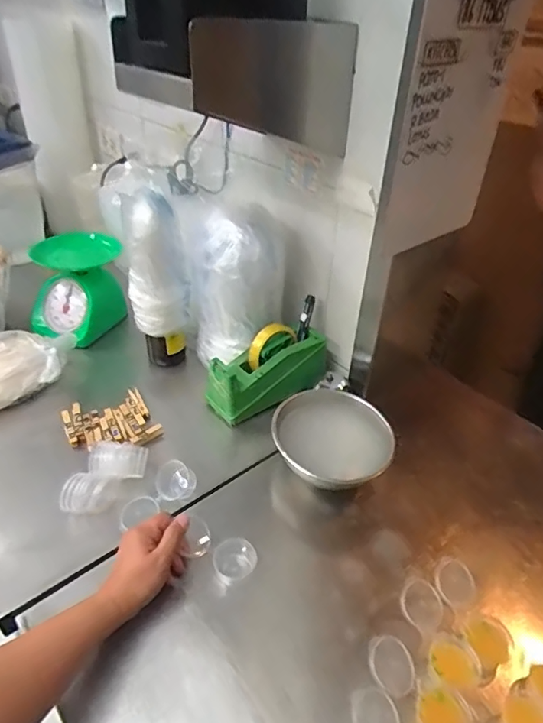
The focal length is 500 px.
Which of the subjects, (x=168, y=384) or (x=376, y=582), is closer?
(x=376, y=582)

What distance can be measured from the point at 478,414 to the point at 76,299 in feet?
2.666

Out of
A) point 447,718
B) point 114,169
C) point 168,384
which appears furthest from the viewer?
point 114,169

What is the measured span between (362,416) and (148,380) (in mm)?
428

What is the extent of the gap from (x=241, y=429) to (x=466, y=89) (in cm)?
58.9

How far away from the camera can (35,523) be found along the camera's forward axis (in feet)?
2.076

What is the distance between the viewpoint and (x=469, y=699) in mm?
492

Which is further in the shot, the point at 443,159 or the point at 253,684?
the point at 443,159

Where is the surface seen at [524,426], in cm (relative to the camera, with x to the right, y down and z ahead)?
(43.6, 11.3, 85.4)

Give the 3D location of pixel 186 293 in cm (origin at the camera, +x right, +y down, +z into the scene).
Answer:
(-14.7, -11.8, 85.3)

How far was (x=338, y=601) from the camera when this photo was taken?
586 millimetres

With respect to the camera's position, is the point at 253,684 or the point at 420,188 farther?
the point at 420,188

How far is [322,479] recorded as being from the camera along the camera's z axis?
0.646 meters

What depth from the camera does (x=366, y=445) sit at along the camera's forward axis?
671 mm

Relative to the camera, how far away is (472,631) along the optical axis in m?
0.547

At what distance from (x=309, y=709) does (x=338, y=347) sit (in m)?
0.564

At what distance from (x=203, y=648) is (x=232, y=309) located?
0.492 m

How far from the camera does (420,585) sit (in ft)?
1.865

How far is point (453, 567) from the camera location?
1.978 feet

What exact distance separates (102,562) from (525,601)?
0.510 m

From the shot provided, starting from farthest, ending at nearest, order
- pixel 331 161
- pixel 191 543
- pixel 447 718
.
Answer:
pixel 331 161, pixel 191 543, pixel 447 718

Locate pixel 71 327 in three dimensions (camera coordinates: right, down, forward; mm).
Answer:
(-409, -70, 1013)

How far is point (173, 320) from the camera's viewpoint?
0.870 metres
